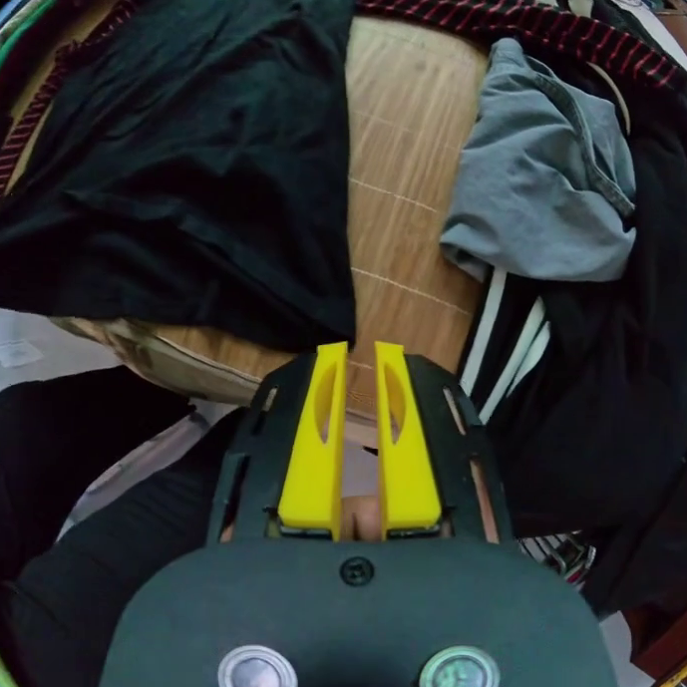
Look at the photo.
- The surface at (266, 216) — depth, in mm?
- about 182mm
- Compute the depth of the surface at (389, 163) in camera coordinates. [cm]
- about 18.4cm
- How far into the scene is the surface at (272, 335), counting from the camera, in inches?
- about 7.5in
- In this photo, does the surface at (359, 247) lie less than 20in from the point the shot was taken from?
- yep
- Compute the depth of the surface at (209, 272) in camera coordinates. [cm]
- about 18.6cm
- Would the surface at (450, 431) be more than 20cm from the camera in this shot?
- nope
